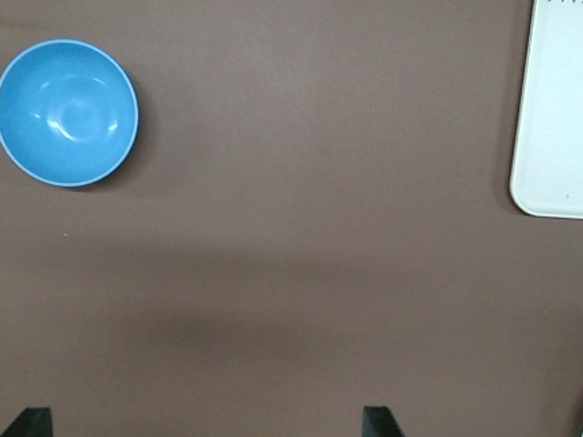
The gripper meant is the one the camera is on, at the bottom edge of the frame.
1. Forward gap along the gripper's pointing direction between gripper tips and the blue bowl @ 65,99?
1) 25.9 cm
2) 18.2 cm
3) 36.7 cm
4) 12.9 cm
3
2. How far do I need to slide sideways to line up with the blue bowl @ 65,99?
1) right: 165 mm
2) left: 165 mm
2
